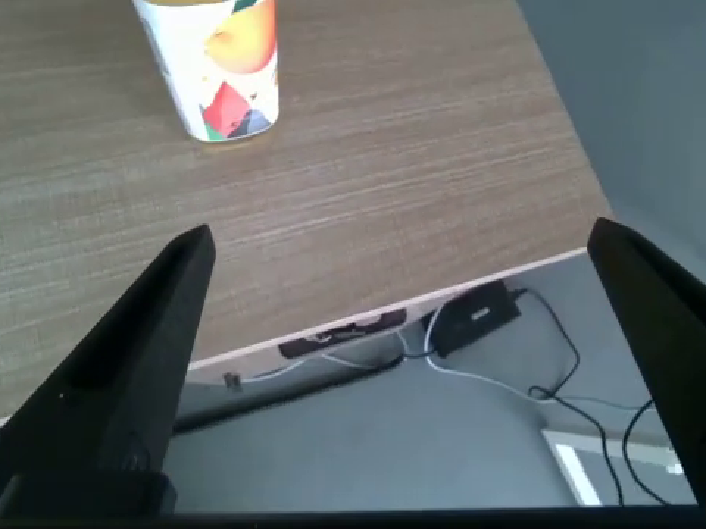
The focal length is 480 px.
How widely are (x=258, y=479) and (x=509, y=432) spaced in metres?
0.529

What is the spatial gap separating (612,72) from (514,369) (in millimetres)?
864

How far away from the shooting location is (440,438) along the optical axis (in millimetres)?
985

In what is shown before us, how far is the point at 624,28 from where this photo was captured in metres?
1.315

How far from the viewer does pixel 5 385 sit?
0.820 feet

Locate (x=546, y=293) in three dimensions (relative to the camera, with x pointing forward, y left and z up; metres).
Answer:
(1.118, -0.459, -0.068)

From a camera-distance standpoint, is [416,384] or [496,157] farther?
[416,384]

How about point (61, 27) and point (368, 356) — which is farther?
point (368, 356)

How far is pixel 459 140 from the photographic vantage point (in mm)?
324

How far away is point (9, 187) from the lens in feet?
0.902

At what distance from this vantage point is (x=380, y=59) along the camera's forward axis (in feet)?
1.083

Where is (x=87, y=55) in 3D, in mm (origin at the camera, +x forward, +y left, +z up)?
(301, 168, 133)

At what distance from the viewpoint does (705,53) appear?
4.325 feet

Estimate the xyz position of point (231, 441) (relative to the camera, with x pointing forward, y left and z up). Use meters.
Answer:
(0.935, 0.238, -0.348)

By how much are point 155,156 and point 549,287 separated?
1.028m

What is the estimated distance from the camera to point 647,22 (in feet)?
4.349

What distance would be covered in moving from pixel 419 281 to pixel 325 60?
16.4cm

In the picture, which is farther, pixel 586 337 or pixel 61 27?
pixel 586 337

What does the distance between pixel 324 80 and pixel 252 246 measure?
0.411ft

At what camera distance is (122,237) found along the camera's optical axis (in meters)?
0.277

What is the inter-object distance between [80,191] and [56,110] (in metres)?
0.056
